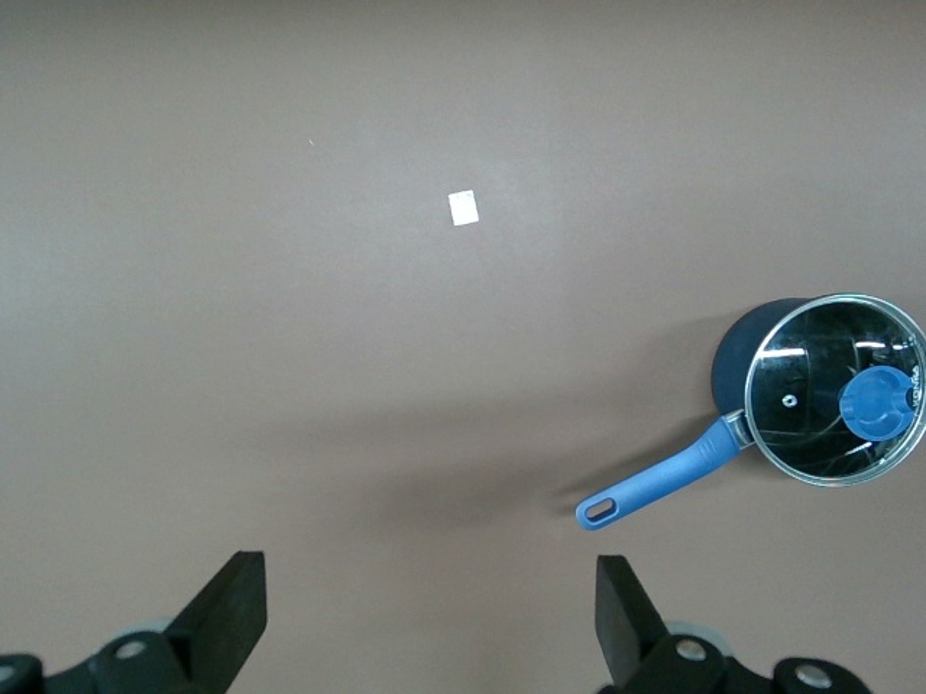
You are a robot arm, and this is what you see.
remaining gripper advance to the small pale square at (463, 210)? 40.2 cm.
